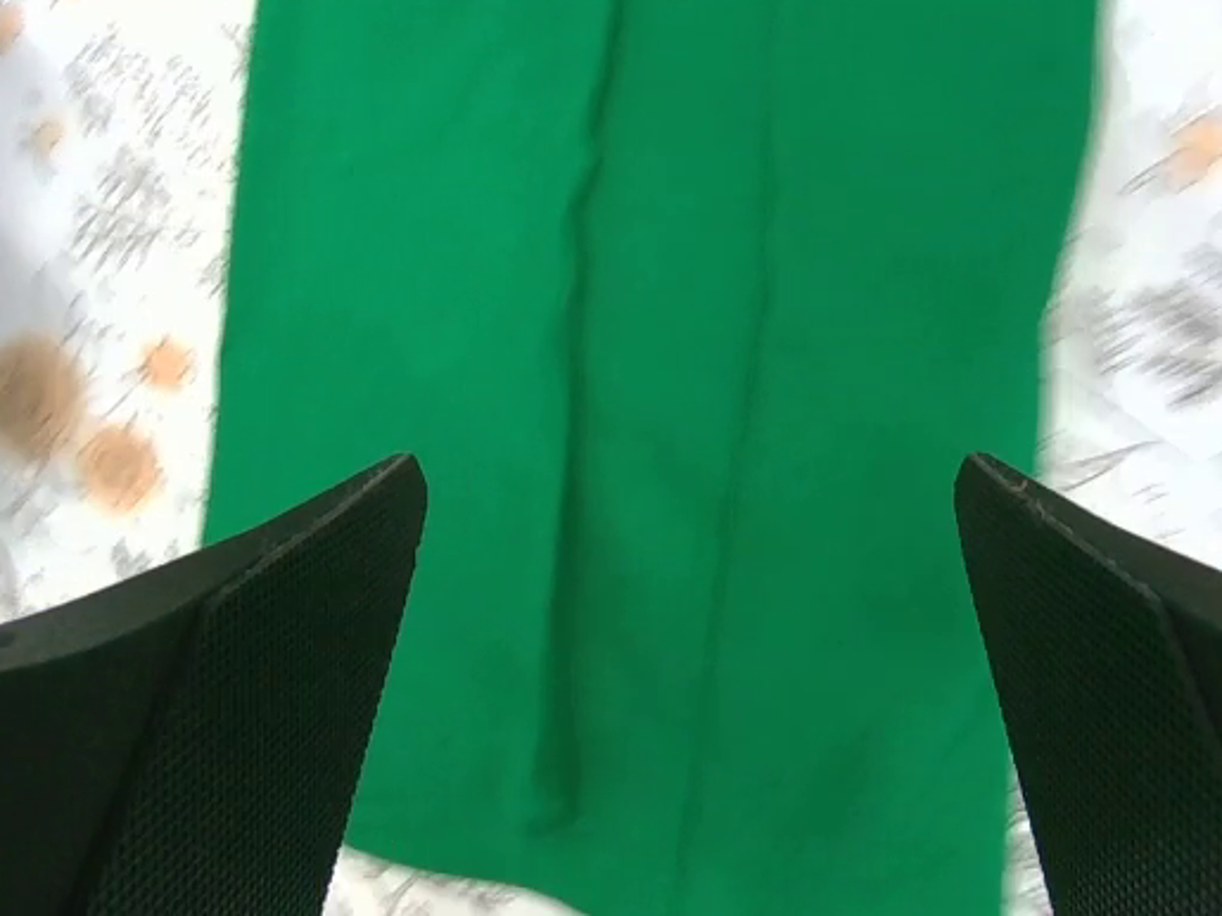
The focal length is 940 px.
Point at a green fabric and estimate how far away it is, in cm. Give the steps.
Location: (672, 96)
Opposite edges: (230, 283), (1038, 364)
Size in pixels = sqrt((1038 - 230)^2 + (364 - 283)^2) = 812 px
Real size: about 24.6 cm
Depth = focal length * real size / size in pixels = 940 * 24.6 / 812 = 28.5 cm
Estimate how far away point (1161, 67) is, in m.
0.25
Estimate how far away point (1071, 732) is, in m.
0.10
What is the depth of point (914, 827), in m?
0.25
